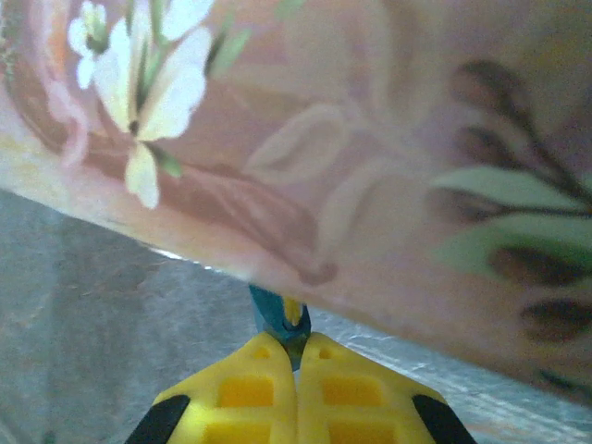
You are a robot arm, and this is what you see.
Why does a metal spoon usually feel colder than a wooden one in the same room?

Metal conducts heat away from your hand faster than wood does.

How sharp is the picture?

The picture is rather soft and slightly blurry, especially on the printed pattern.

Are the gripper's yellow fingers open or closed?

The yellow fingers look closed, with their inner edges together.

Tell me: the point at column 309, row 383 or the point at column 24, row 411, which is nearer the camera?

the point at column 309, row 383

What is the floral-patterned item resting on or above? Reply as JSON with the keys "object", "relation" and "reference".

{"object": "floral-patterned item", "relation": "on or above", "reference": "grey surface"}

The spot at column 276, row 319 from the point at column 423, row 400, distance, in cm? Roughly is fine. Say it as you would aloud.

four centimetres

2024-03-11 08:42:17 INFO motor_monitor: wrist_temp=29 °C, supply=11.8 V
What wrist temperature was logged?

29 °C

